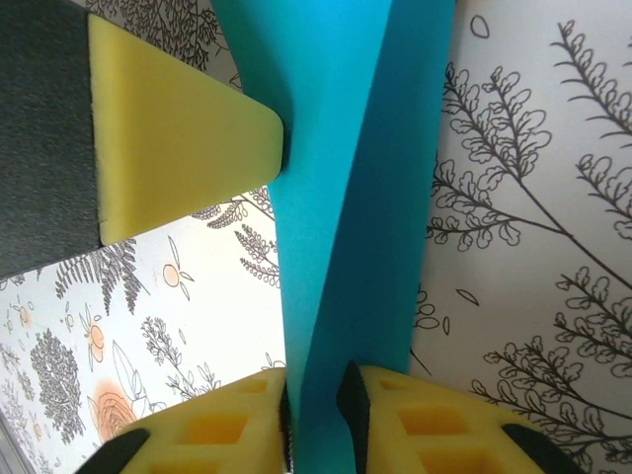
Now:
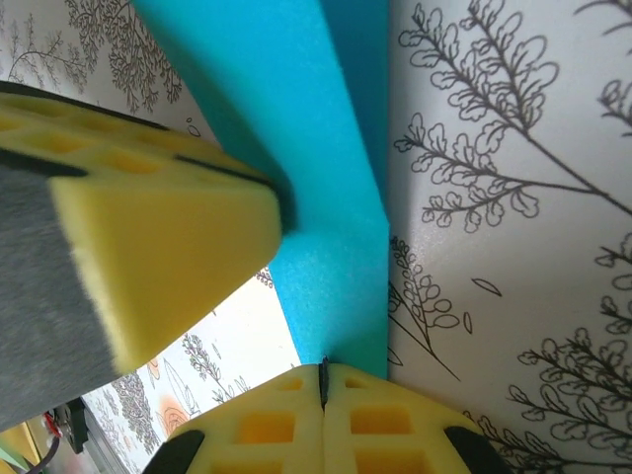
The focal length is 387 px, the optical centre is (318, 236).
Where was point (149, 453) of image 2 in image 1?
[67, 443]
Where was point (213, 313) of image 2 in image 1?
[187, 295]
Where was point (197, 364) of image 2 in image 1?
[155, 348]
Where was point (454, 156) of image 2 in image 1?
[459, 188]
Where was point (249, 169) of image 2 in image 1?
moved
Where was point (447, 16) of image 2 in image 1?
[473, 78]
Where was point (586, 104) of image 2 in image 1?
[567, 166]
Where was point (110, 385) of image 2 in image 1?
[29, 364]
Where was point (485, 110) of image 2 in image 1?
[490, 156]
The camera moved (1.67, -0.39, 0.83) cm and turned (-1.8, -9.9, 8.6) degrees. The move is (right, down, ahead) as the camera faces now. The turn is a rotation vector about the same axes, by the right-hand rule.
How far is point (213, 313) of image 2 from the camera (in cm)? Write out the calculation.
In image 1: (187, 295)
Lens distortion: small
Without the rotation = (187, 295) rotated by (1.8, 9.9, -8.6) degrees = (267, 294)
Parallax in x = 267 - 213 = 54 px
Pixels from centre = 267 - 318 = -51 px
Depth = (focal length × move right - pixels from centre × move ahead) / parallax = (387 × 1.67 - (-51) × 0.83) / 54 = (646.29 - (-42.33)) / 54 = 688.62 / 54 = 12.8 cm
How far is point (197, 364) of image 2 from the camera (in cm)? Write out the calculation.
In image 1: (155, 348)
Lens distortion: small
Without the rotation = (155, 348) rotated by (1.8, 9.9, -8.6) degrees = (246, 346)
Parallax in x = 246 - 197 = 49 px
Pixels from centre = 246 - 318 = -72 px
Depth = (focal length × move right - pixels from centre × move ahead) / parallax = (387 × 1.67 - (-72) × 0.83) / 49 = (646.29 - (-59.76)) / 49 = 706.05 / 49 = 14.4 cm
